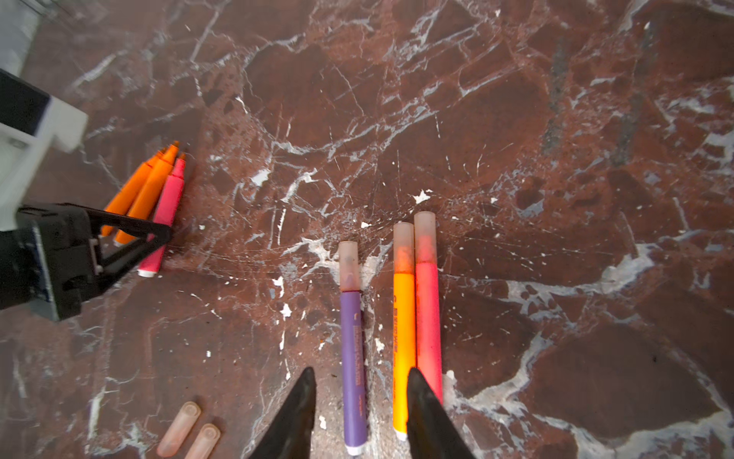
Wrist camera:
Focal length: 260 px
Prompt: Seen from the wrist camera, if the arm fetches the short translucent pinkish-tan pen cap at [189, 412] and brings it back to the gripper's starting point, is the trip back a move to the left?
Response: no

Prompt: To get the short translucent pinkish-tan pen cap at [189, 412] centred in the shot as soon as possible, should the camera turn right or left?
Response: left

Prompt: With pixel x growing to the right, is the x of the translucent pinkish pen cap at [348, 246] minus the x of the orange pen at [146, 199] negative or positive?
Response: positive

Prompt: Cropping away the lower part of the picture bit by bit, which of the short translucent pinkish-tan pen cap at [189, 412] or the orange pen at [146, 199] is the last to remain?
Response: the orange pen

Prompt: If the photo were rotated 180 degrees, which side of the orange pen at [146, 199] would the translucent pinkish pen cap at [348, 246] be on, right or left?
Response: left

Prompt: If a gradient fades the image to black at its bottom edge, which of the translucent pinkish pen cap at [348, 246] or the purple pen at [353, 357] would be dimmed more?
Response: the purple pen

